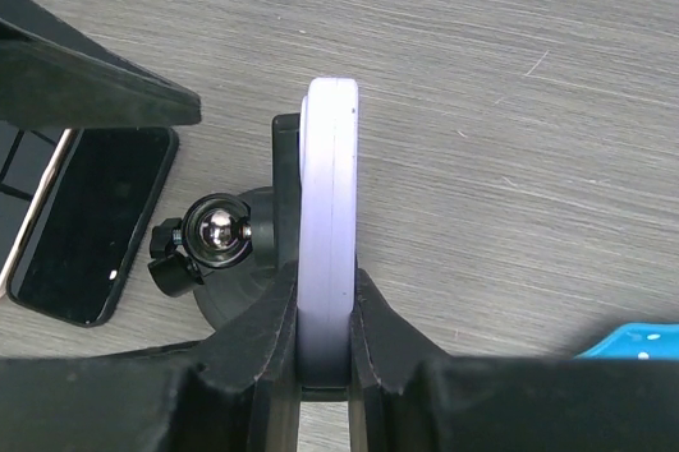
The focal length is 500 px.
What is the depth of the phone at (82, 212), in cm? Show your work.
Actual size ≈ 7.3 cm
Edges: (46, 198), (142, 236)
Size in pixels = √((142 − 46)² + (236 − 198)²) = 103 px
Distance from the camera = focal length × actual size ÷ size in pixels = 500 × 7.3 ÷ 103 = 35.4 cm
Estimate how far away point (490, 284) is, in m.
0.34
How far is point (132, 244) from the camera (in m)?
0.34
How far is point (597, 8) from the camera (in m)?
0.38
